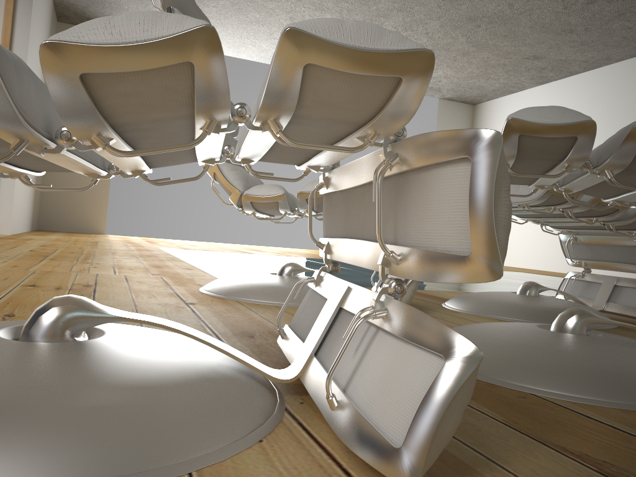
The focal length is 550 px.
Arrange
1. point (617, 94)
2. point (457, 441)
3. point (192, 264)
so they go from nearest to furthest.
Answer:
point (457, 441), point (192, 264), point (617, 94)

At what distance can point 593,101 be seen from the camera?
6.52 meters

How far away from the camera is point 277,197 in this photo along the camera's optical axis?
1.53 m

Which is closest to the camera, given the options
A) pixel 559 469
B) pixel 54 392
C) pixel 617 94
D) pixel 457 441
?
pixel 54 392

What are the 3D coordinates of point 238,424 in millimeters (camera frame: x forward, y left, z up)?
(532, 77, -196)

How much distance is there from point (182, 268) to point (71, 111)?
7.27ft

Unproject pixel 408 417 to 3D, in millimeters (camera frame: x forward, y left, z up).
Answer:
(445, -74, -158)

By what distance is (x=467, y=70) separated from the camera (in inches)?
275

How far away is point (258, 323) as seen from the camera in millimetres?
1211

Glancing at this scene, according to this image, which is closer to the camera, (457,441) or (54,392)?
(54,392)

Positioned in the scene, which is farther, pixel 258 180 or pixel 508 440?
pixel 258 180

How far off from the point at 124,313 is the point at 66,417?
21 cm

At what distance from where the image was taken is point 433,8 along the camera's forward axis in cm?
524

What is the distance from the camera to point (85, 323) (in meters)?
0.62

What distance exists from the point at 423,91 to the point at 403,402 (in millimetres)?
256

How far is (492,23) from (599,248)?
4.13m

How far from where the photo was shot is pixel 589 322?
0.99 m

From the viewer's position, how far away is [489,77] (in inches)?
283

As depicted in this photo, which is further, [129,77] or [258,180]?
[258,180]

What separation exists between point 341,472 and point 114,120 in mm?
359

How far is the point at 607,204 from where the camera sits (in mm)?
1611

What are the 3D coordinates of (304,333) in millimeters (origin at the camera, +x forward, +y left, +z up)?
(777, 19, -158)

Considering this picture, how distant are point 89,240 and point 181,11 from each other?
341 cm
